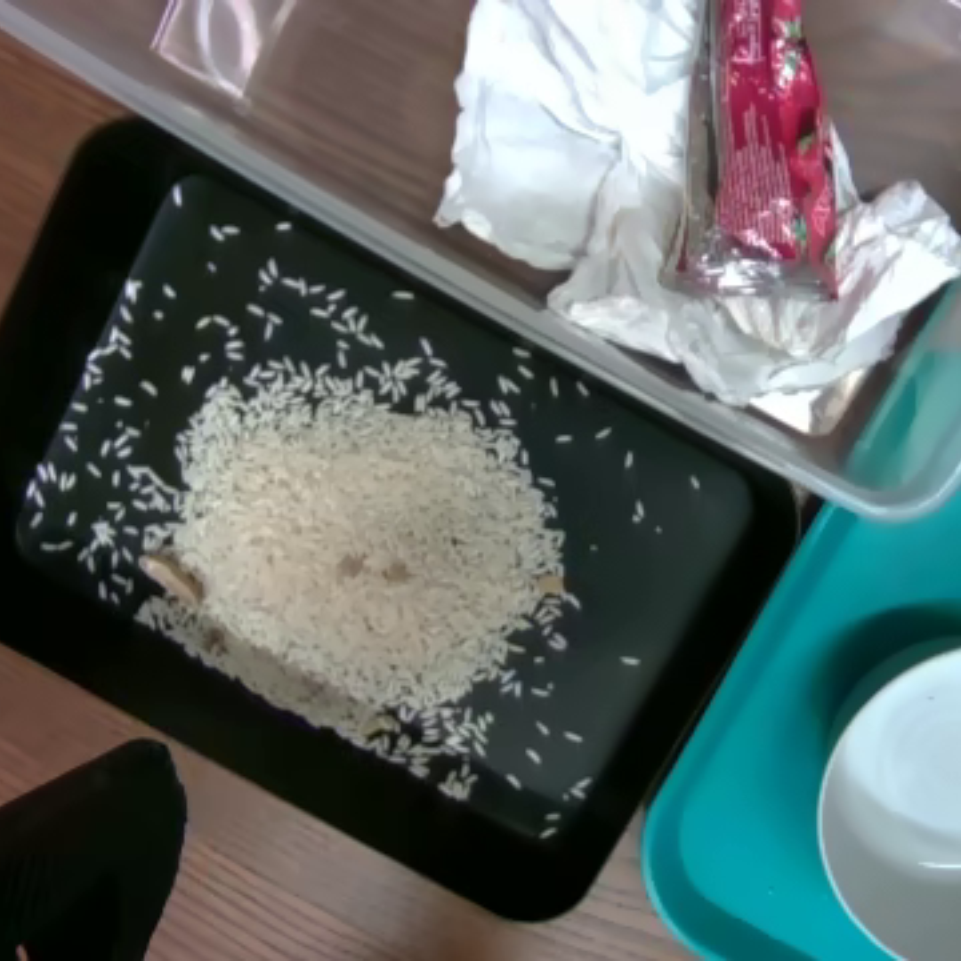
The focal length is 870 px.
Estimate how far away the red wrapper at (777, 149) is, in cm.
26.5
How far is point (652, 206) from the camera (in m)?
0.286
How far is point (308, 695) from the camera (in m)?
0.337
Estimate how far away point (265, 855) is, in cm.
35.0
